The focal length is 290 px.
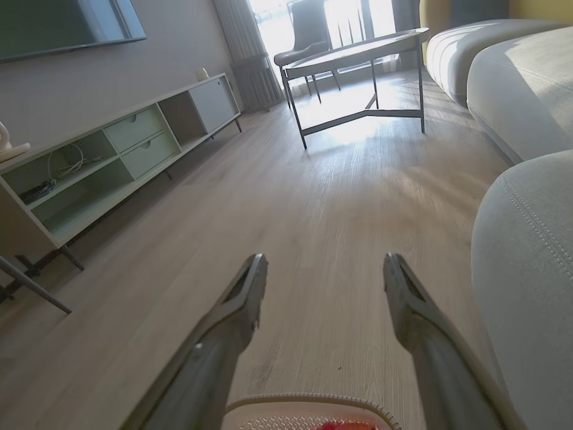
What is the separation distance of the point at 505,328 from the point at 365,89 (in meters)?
2.61

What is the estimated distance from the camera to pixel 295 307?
0.76 meters

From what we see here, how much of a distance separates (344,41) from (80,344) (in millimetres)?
3554

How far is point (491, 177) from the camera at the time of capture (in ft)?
3.03

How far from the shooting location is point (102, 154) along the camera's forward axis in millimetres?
1601

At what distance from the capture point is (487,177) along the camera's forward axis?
92.9cm

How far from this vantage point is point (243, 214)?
1317 millimetres

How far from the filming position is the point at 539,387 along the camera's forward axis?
280 mm

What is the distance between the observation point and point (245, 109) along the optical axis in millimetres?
3432

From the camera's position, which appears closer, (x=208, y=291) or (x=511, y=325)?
(x=511, y=325)

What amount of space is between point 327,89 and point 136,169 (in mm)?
2193

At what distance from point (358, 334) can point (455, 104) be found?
1563mm

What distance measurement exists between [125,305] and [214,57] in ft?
9.31

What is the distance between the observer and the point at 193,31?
2.87 meters

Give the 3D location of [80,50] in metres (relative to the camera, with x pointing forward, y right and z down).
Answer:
(1.895, -1.238, -0.996)

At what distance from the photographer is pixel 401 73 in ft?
8.89

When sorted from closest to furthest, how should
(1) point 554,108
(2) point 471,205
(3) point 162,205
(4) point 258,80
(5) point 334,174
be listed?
(1) point 554,108
(2) point 471,205
(5) point 334,174
(3) point 162,205
(4) point 258,80

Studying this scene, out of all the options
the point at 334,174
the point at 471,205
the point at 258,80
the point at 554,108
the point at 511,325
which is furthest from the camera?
the point at 258,80

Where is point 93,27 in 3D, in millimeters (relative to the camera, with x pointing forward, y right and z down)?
(1962, -1212, -1181)

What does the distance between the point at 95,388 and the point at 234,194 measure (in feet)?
3.14

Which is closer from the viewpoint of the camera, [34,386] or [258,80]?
[34,386]

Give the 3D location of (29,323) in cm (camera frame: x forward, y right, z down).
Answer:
(116.2, -93.2, 39.5)

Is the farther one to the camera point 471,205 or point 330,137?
point 330,137
